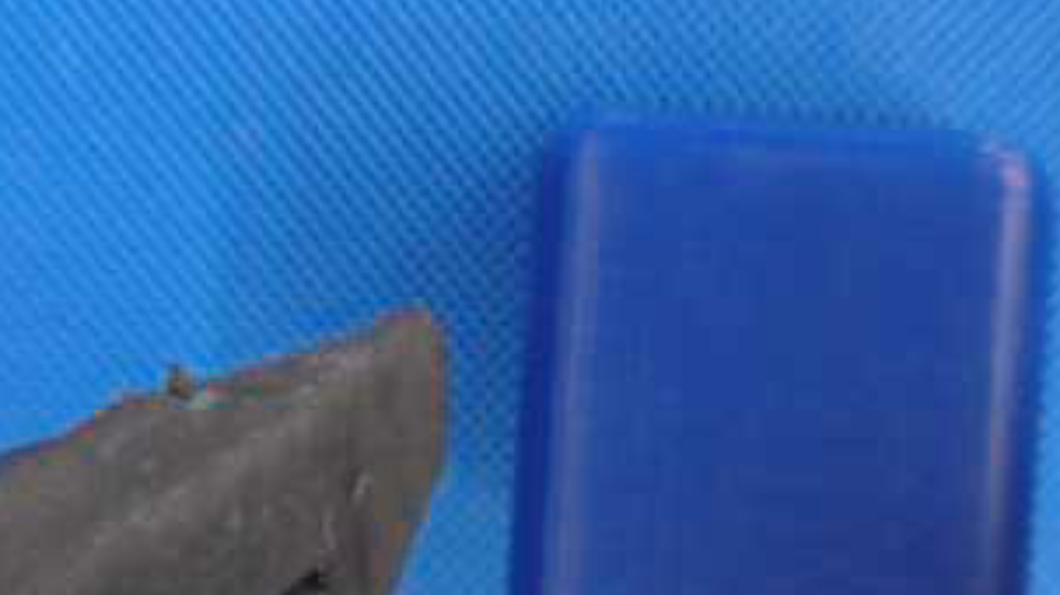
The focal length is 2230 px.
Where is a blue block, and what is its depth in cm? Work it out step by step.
Location: (788, 316)
Opposite edges: (530, 385), (1033, 410)
Apparent size = √((1033 − 530)² + (410 − 385)²) = 504 px
Actual size ≈ 3.4 cm
Distance from the camera = focal length × actual size ÷ apparent size = 2230 × 3.4 ÷ 504 = 15.0 cm
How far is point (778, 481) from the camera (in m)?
0.15
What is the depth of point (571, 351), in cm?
15.1
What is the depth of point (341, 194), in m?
0.19
